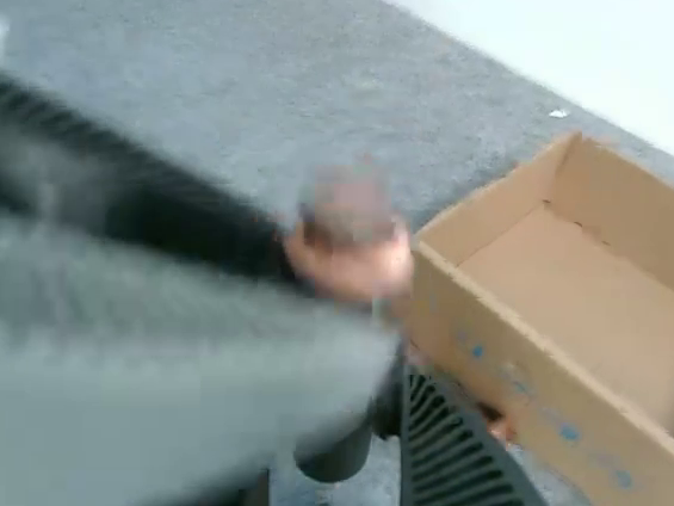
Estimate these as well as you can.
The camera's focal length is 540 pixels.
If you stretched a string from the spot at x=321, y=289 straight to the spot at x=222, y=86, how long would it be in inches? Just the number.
12

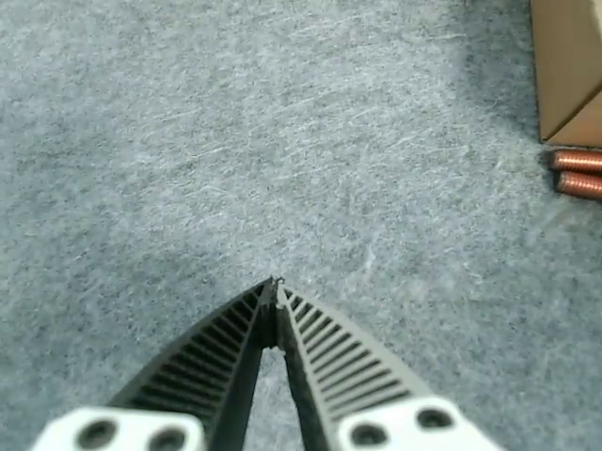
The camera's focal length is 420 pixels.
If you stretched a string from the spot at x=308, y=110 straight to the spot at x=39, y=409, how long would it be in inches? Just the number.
7

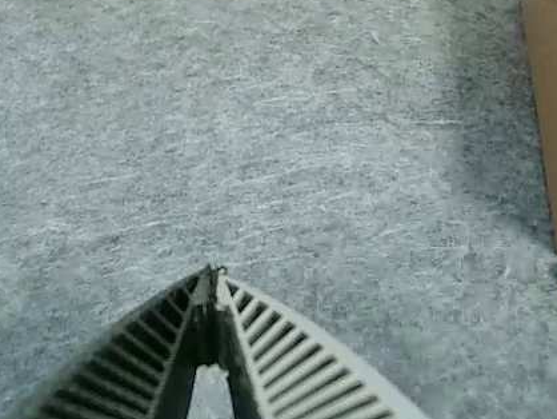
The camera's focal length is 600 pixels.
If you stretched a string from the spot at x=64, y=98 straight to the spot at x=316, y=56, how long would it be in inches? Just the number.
5

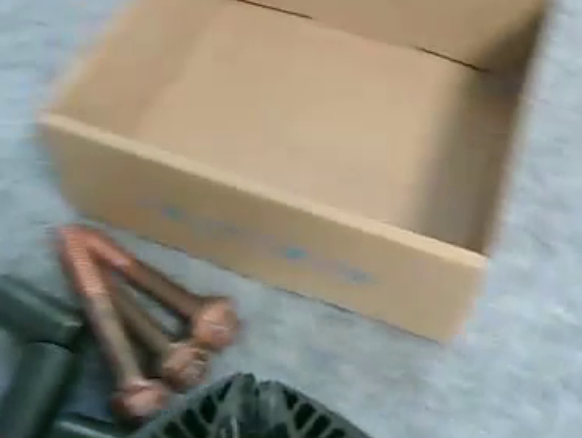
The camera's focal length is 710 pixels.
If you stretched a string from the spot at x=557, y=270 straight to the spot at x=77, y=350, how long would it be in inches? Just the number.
7

